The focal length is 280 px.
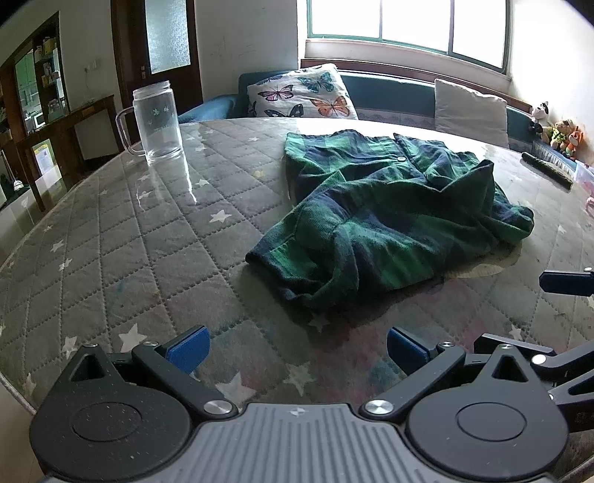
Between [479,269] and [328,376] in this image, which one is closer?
[328,376]

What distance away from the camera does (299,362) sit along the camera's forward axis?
16.5 cm

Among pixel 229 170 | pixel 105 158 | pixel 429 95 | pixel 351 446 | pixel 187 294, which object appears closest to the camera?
pixel 351 446

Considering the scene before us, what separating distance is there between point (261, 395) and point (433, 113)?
6.697 feet

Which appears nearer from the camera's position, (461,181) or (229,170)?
(461,181)

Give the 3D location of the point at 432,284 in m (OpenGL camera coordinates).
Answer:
(0.111, -0.020, -0.210)

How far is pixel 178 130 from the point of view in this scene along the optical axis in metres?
0.44

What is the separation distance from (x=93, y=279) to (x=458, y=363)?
0.30m

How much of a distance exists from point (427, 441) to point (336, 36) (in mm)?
2856

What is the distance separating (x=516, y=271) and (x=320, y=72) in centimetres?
171.2

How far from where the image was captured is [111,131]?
202.8 centimetres

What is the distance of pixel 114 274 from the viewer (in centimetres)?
22.3

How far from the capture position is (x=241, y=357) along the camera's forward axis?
167 mm

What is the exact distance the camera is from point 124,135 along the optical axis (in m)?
0.38

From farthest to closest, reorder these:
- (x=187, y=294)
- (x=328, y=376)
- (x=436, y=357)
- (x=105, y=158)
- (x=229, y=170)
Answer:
(x=105, y=158) > (x=229, y=170) > (x=187, y=294) > (x=328, y=376) > (x=436, y=357)

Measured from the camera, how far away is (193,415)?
0.06 m

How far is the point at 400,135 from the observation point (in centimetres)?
46.8

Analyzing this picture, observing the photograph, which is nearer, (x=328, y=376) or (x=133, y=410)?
(x=133, y=410)

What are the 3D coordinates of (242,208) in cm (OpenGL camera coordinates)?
(-6.2, 5.9, -29.7)

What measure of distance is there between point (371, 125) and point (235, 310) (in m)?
0.55

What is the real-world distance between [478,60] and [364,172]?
2.85m

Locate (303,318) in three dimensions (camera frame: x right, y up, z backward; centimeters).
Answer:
(0.3, -4.0, -19.0)

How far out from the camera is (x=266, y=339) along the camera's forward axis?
0.18 meters
